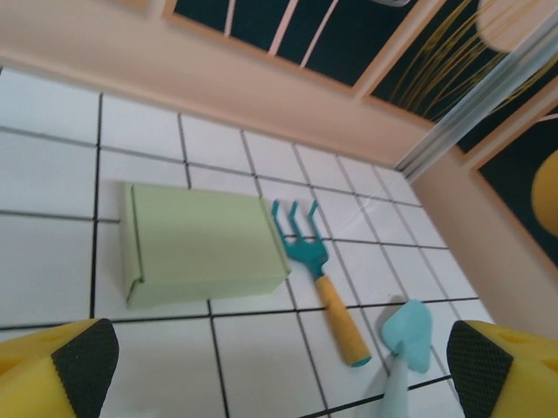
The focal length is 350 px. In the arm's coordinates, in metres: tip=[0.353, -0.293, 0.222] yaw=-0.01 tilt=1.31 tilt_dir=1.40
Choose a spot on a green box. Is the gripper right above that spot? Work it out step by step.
Green box: at (196, 244)
Going straight down, the gripper lands: below the image
Error right in the image ≈ 0.011 m
Error up in the image ≈ 0.161 m
Image right, in the arm's axes = (cos(yaw), sin(yaw)) = (cos(-0.01), sin(-0.01)) = (1.000, -0.010)
Image up, in the arm's axes = (-sin(yaw), cos(yaw)) = (0.010, 1.000)
Move = error right × image right + error up × image up = 0.011 × (1.000, -0.010) + 0.161 × (0.010, 1.000) = (0.013, 0.161) m
Target = tip + move = (0.353, -0.293) + (0.013, 0.161) = (0.366, -0.132) m
Distance to move = √(0.013² + 0.161²) = 0.162 m
Lined up (within 0.02 m)? 0.162 ≥ 0.02, so no
